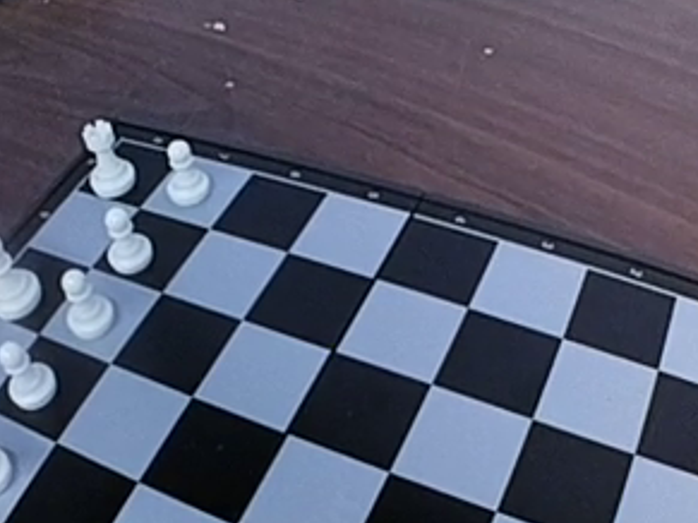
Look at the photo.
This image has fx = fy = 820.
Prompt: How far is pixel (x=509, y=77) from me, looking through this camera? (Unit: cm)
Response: 36.8 cm

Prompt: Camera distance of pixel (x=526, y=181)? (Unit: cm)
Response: 32.0 cm

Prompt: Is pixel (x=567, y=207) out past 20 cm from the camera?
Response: Yes

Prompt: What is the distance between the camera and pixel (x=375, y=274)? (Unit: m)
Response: 0.270 m

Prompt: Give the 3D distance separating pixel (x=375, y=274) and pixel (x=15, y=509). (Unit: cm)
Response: 13.7 cm

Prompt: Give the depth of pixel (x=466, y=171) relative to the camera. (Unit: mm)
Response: 325 mm

